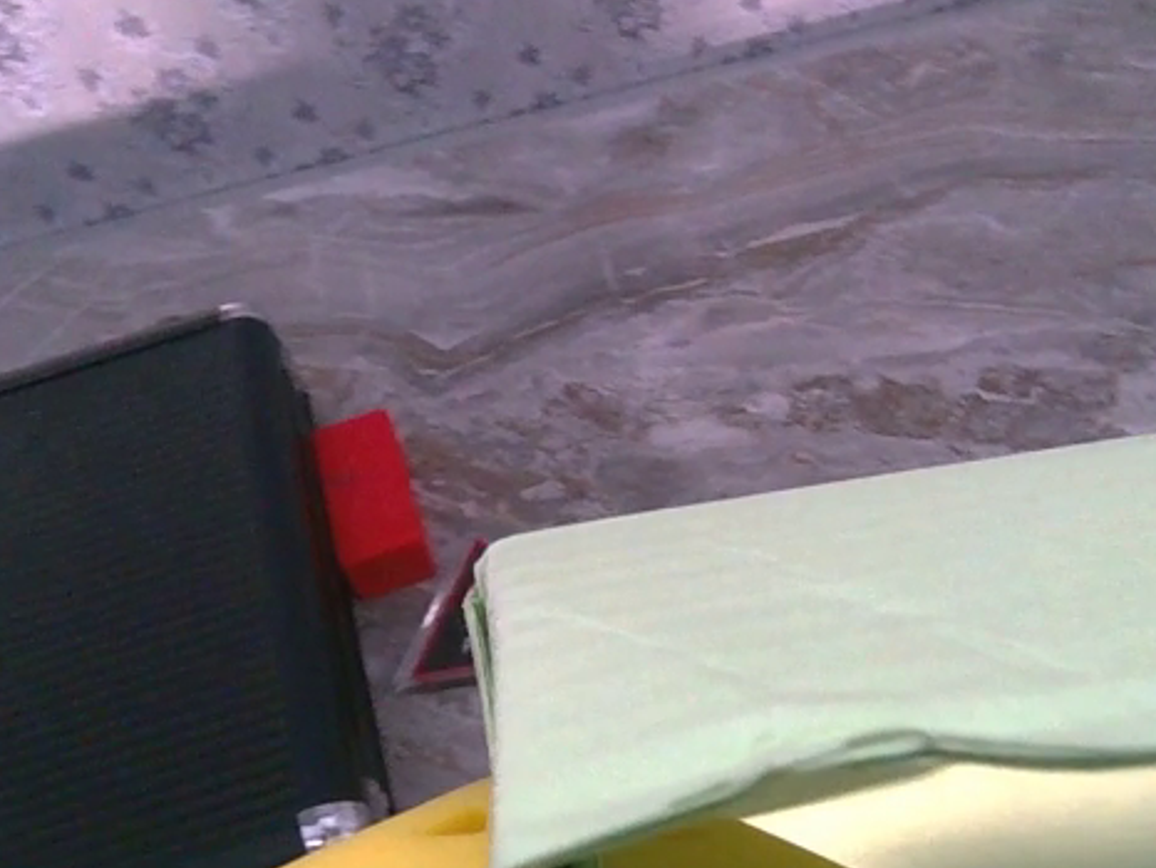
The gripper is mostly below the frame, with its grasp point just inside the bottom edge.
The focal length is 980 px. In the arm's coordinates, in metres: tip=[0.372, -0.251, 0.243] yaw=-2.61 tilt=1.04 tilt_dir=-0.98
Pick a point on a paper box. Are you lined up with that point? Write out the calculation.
Paper box: at (901, 621)
Where the gripper would land if it went straight down: (554, 836)
Gap right in the image ≈ 0.028 m
Gap up in the image ≈ 0.007 m
Image right, in the arm's axes = (cos(yaw), sin(yaw)) = (cos(-2.61), sin(-2.61)) = (-0.862, -0.507)
Image up, in the arm's axes = (-sin(yaw), cos(yaw)) = (0.507, -0.862)
Move = gap right × image right + gap up × image up = 0.028 × (-0.862, -0.507) + 0.007 × (0.507, -0.862) = (-0.021, -0.020) m
Target = tip + move = (0.372, -0.251) + (-0.021, -0.020) = (0.351, -0.271) m
Length of the move = √((-0.021)² + (-0.020)²) = 0.029 m
Lined up (within 0.02 m)? 0.029 ≥ 0.02, so no
